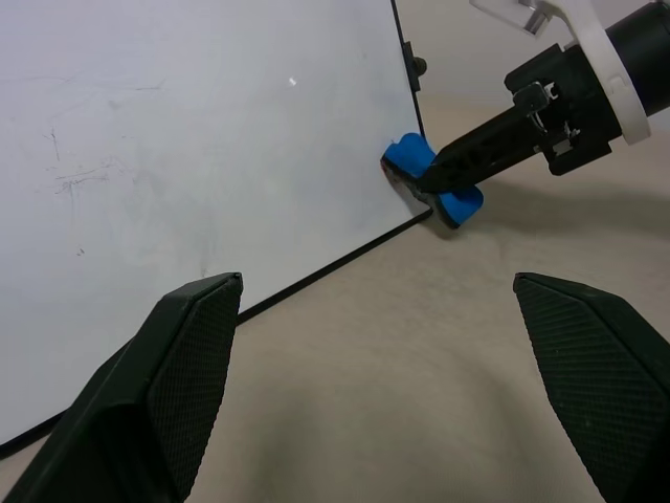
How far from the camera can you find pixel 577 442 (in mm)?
79

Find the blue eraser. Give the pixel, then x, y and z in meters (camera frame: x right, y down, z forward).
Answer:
(411, 154), at (0.048, -0.062, 0.259)

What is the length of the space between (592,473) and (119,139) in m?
0.18

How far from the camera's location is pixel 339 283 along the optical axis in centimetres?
22.4

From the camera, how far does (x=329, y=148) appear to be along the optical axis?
9.24 inches

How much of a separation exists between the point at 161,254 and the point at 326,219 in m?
0.09

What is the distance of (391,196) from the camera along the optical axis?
266mm

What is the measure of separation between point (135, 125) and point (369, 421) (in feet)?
0.49

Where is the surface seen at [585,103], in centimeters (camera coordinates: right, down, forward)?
(11.9, -7.1, 19.4)

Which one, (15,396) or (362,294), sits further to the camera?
(362,294)

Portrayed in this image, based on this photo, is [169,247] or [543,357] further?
[169,247]

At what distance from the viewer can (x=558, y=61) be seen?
195 mm

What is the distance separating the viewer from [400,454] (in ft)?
0.45

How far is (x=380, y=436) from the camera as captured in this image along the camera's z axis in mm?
143

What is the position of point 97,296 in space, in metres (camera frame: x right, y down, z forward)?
(-0.091, 0.016, 0.157)

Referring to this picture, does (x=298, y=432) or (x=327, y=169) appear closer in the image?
(x=298, y=432)

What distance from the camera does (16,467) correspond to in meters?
0.14

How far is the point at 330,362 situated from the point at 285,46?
162mm
